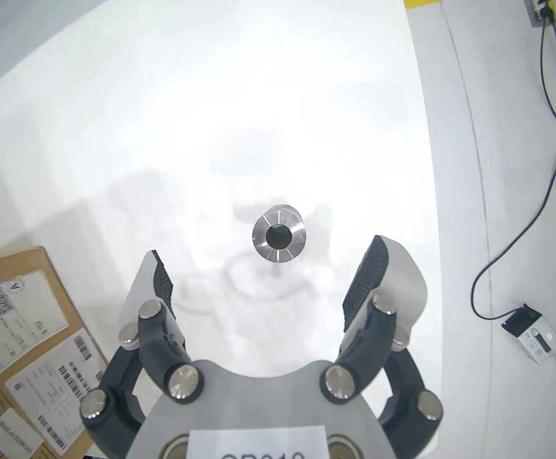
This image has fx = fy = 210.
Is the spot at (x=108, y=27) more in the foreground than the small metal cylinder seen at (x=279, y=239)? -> No.
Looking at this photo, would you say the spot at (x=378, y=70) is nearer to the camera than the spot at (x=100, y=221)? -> Yes.
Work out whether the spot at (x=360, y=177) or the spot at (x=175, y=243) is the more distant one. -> The spot at (x=175, y=243).
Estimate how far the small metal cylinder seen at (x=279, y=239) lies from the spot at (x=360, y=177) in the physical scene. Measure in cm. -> 9.7 centimetres.
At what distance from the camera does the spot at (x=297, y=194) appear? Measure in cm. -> 19.0 centimetres.
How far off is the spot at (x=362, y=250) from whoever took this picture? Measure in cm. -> 19.6 centimetres.
